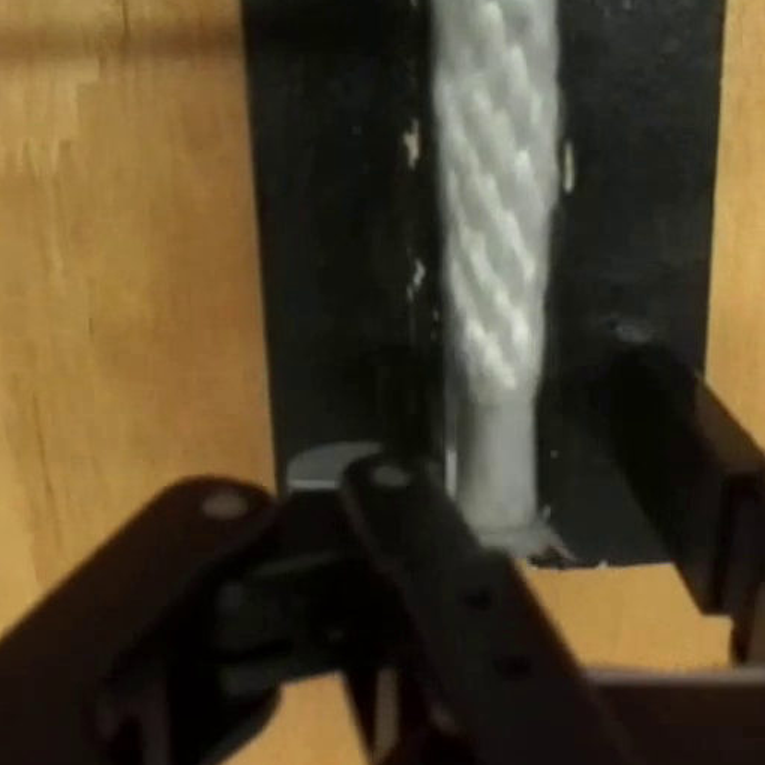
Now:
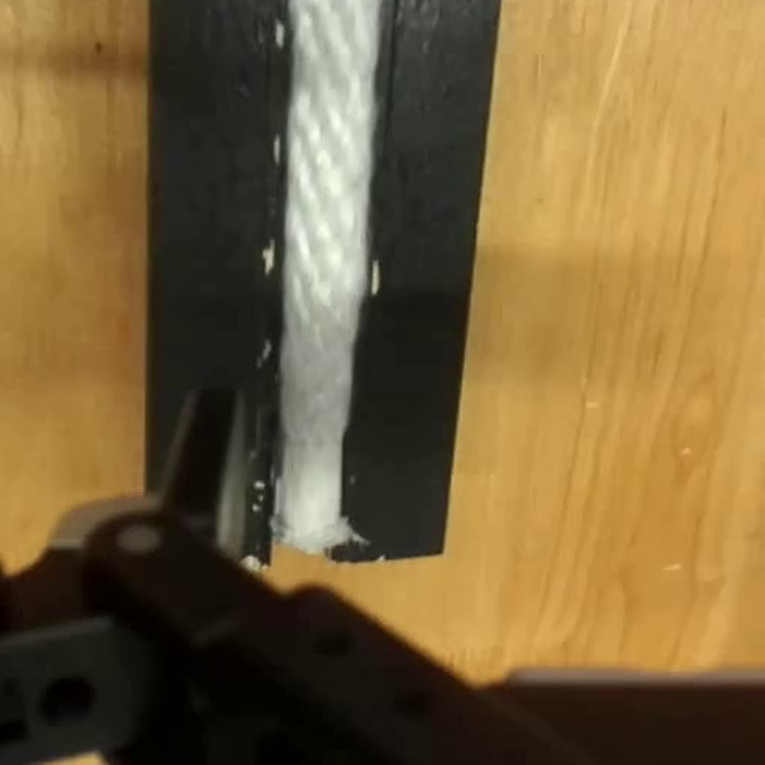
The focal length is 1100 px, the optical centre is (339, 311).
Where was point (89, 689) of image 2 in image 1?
on the gripper
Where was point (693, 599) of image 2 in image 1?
out of view
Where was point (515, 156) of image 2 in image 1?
out of view
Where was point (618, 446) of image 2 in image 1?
out of view
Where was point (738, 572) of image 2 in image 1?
out of view
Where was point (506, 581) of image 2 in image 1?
out of view
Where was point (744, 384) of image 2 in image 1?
out of view
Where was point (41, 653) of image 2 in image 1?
on the gripper
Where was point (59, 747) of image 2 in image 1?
on the gripper
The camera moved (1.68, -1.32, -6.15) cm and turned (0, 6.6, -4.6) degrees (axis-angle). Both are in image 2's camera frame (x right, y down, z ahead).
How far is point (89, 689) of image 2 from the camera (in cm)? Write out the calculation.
Match in image 1: it moves with the camera, so can't triangulate
Depth by eye ≈ 11.4 cm
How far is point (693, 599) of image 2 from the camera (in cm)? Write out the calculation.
Match in image 1: out of view, so can't triangulate
Depth by eye ≈ 34.7 cm
